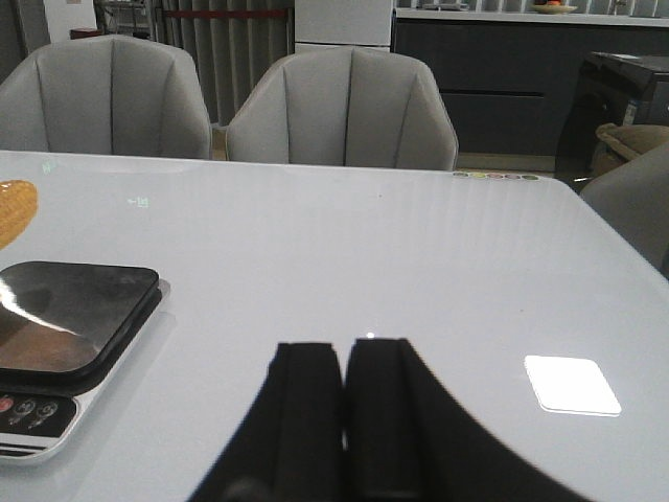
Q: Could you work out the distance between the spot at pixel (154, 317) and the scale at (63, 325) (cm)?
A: Roughly 8.0 cm in a straight line.
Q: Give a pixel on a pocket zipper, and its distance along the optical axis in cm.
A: This photo doesn't show any pocket zipper.
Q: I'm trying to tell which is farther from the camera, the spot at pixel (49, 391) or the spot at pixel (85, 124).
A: That's the spot at pixel (85, 124).
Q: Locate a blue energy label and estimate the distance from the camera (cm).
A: I can't spot any blue energy label.
